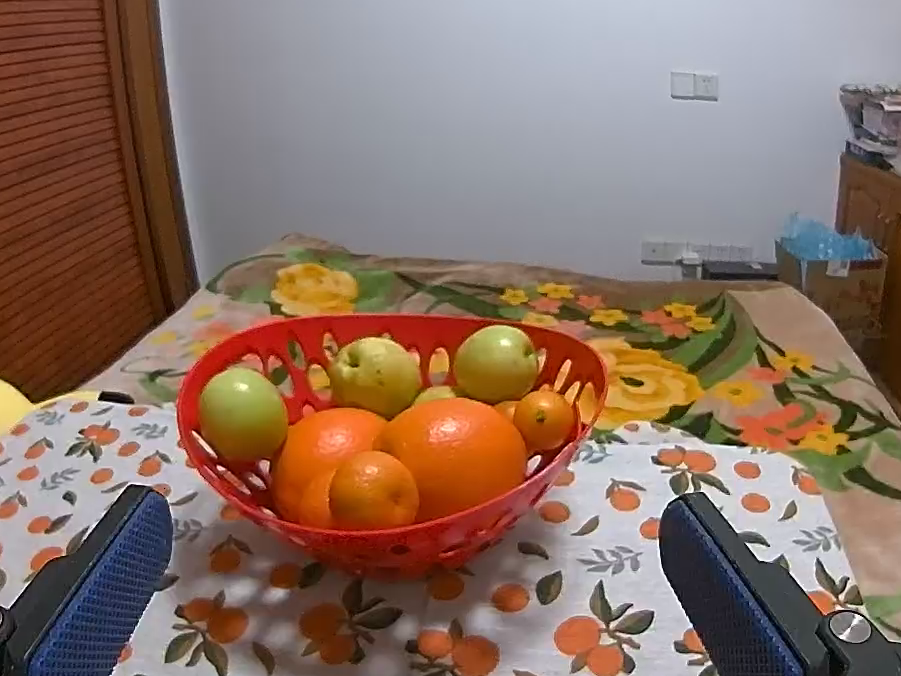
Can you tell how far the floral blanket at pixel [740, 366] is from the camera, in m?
1.030 m
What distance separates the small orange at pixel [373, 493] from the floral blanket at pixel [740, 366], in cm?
98.8 cm
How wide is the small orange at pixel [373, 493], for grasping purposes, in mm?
39 mm
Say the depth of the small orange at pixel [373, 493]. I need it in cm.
26.3 cm
